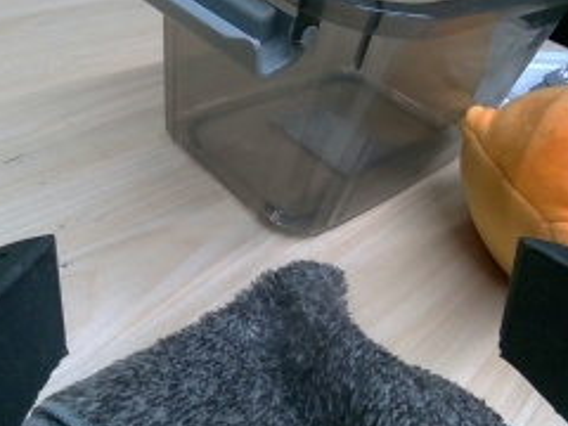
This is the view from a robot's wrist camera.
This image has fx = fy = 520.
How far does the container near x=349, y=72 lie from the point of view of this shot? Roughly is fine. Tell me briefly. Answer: The container near x=349, y=72 has a depth from the camera of 0.21 meters.
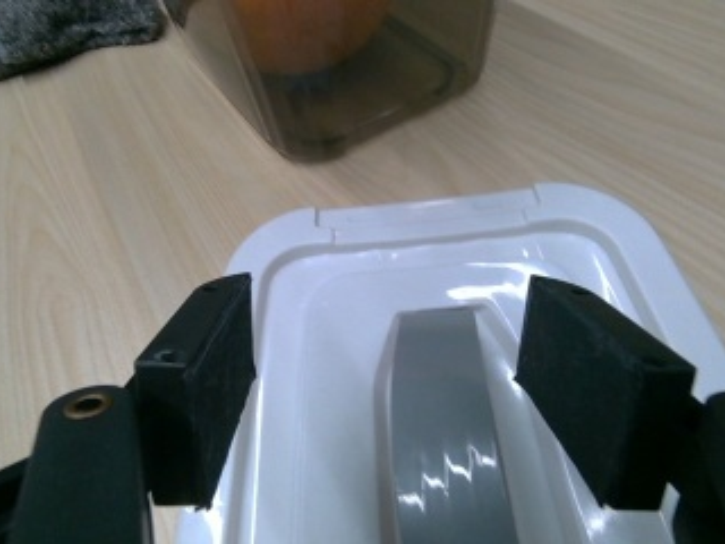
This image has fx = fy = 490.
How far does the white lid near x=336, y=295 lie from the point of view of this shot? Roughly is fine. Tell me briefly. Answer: The white lid near x=336, y=295 has a depth from the camera of 0.20 meters.
